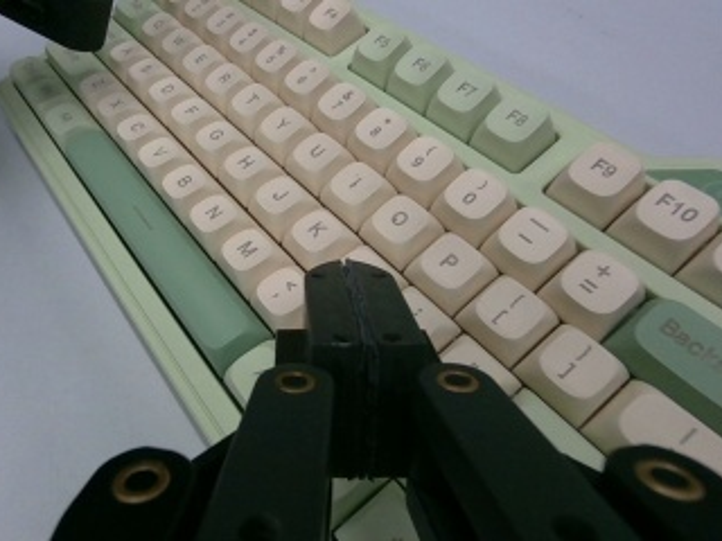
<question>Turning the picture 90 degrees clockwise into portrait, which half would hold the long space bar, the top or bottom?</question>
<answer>top</answer>
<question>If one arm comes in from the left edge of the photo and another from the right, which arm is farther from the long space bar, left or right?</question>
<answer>right</answer>
